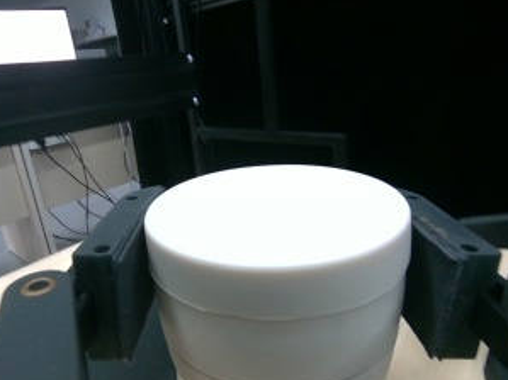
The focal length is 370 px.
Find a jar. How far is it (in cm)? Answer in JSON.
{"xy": [279, 262], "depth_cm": 6.4}
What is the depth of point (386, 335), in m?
0.08
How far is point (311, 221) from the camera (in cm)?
7.7
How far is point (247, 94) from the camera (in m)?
1.22
